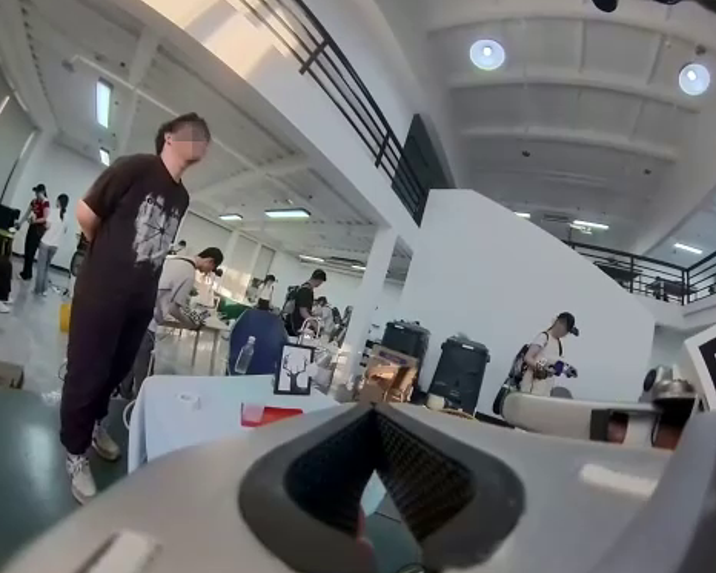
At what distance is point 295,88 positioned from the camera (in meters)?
1.579

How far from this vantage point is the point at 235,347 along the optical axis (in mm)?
1409

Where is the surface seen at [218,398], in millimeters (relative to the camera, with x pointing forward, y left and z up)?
(622, 432, -344)

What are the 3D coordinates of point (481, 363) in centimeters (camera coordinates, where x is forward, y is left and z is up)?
(238.0, -140.8, -88.4)

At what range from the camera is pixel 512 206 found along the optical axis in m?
5.558

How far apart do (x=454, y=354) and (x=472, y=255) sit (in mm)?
1595

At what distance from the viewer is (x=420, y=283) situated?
3609 millimetres

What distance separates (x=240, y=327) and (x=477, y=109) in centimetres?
533.2

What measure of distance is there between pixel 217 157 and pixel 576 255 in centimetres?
544.1

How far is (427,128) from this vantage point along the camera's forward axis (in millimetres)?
3825

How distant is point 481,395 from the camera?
269.5 cm

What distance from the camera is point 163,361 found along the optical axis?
2282mm

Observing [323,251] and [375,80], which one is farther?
[323,251]

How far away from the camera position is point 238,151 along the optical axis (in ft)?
8.625

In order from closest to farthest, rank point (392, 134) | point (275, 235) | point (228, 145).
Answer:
point (228, 145) < point (392, 134) < point (275, 235)

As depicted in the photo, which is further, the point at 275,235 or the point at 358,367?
the point at 275,235

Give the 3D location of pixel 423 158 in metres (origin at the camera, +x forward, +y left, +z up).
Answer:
(4.134, -1.262, 2.523)

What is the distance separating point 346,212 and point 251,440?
3982mm

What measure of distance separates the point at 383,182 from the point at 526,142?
376.0cm

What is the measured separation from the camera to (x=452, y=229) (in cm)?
356.8

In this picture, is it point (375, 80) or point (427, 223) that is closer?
point (375, 80)

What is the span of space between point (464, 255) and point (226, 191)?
173.21 inches

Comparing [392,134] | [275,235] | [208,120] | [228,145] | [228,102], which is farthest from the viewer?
[275,235]
